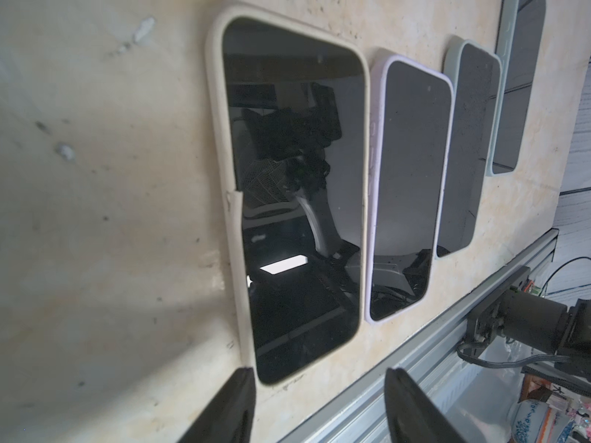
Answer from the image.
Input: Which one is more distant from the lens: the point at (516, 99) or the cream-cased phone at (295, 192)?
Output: The point at (516, 99)
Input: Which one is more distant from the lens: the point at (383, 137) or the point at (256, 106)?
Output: The point at (383, 137)
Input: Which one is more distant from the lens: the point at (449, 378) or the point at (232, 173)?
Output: The point at (449, 378)
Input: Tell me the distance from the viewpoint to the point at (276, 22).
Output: About 94 millimetres
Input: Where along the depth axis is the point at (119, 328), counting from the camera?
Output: About 89 millimetres
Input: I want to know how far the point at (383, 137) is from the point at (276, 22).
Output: About 74 millimetres
